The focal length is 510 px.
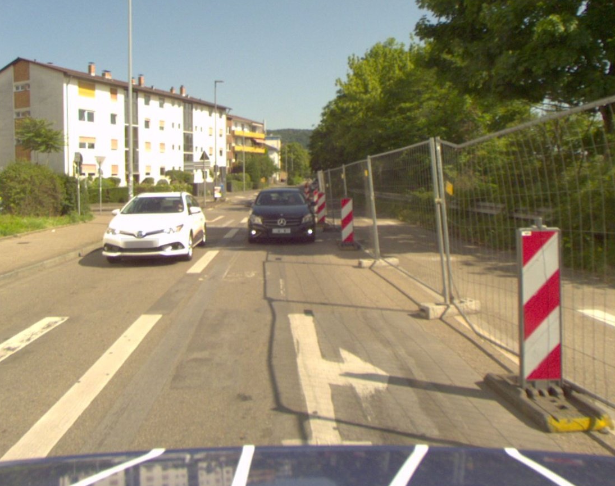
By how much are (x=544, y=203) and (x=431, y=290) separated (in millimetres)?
4308

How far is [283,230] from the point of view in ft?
44.0

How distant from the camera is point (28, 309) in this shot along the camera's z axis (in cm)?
702

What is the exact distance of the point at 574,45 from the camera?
9.62m

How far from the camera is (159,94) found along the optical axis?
200 feet

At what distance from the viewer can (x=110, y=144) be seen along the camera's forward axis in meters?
53.8

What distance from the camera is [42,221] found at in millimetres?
18570

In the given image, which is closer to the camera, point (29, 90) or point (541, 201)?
point (541, 201)

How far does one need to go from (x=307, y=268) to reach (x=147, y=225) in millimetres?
3340

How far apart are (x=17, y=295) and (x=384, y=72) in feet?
82.1

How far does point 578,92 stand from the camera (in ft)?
34.6

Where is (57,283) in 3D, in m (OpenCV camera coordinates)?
(-4.60, 0.74, 8.92)

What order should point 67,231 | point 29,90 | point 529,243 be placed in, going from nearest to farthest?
point 529,243 → point 67,231 → point 29,90

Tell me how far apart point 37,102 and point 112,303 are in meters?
51.2

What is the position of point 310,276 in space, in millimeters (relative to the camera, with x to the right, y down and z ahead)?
(-30, 581, 9414)

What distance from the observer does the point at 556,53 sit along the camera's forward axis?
33.0 ft

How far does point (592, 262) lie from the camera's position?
9013 mm

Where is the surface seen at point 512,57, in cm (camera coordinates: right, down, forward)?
(425, -396, 1105)

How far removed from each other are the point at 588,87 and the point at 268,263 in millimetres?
7193

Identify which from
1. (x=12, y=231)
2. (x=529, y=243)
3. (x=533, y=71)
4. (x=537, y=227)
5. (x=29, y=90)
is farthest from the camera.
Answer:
(x=29, y=90)

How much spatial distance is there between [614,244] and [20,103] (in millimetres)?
56501

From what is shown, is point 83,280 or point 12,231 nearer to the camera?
point 83,280

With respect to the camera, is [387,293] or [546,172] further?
[546,172]
